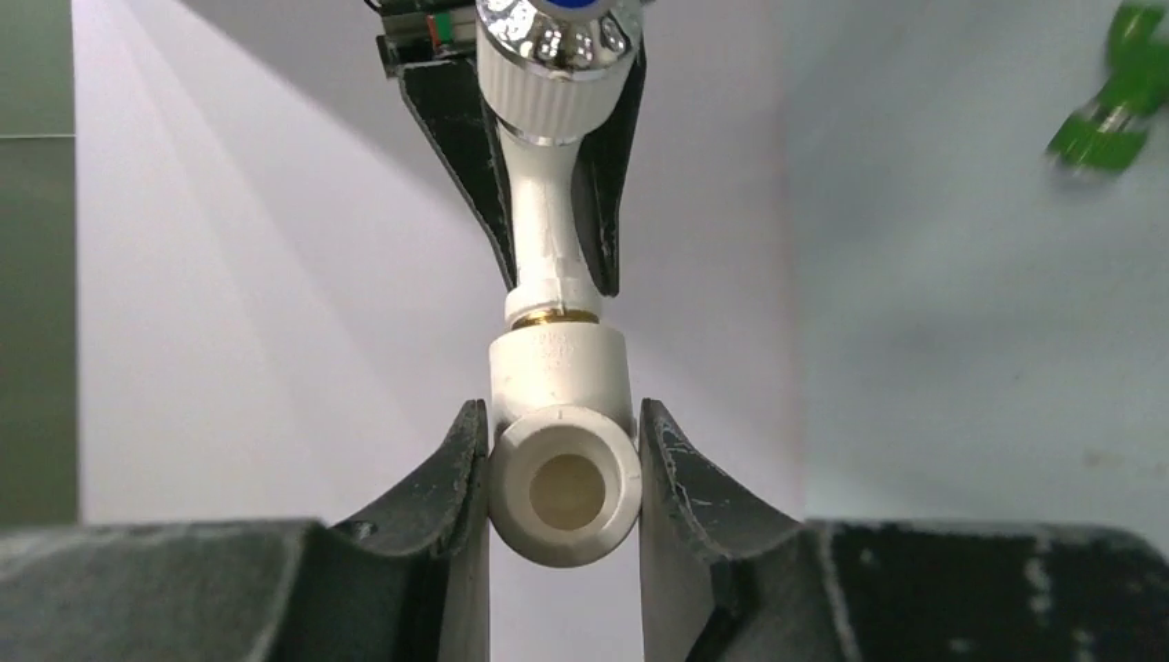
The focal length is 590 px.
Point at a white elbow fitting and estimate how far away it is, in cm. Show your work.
Location: (565, 465)
Edges: (565, 322), (565, 567)
Size in the image = 567 − 322 = 245 px
Real size ≈ 5.9 cm
Depth = focal length × real size ÷ size in the image = 590 × 5.9 ÷ 245 = 14.2 cm
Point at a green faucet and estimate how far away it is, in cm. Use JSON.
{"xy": [1098, 144], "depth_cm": 31.4}
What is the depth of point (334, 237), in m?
0.775
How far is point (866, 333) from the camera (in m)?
0.613
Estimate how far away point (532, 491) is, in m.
0.139
